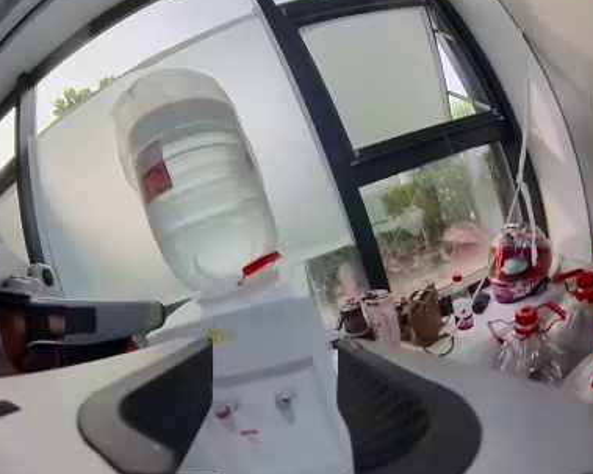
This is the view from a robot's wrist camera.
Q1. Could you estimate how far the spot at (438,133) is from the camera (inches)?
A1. 35.1

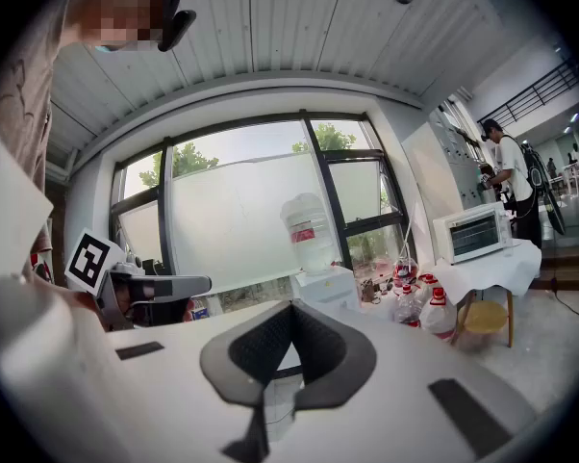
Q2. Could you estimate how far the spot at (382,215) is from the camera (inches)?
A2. 57.1

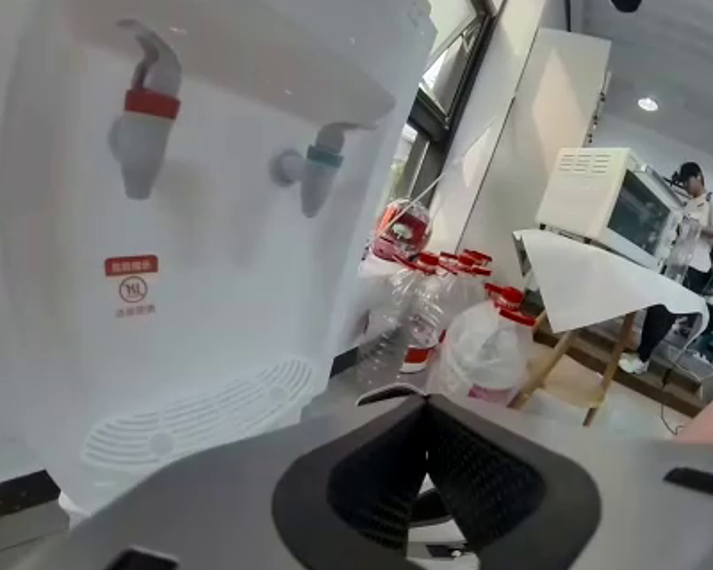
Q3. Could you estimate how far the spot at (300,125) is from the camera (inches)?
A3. 7.5

